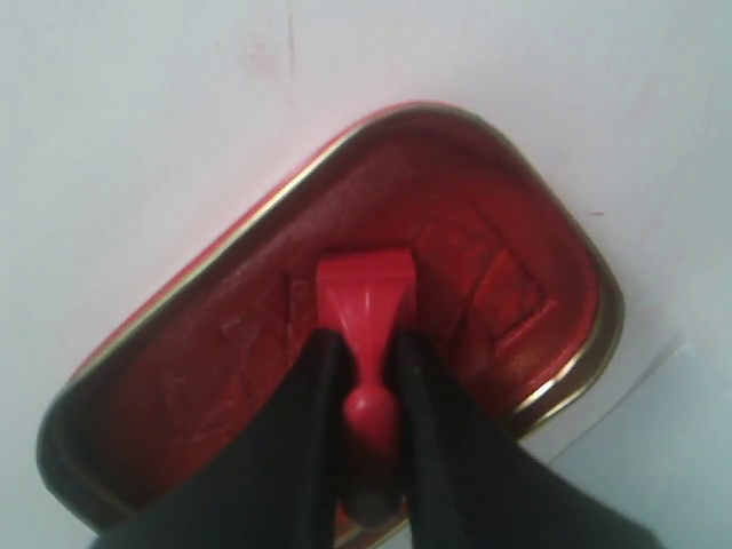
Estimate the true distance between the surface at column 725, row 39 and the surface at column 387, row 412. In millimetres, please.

106 millimetres

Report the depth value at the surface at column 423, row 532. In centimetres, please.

8 centimetres

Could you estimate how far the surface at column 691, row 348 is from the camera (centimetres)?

14 centimetres

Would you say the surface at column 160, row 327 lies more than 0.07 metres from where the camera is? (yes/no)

yes

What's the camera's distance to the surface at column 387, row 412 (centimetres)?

10 centimetres

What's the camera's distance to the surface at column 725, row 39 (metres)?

0.12 metres

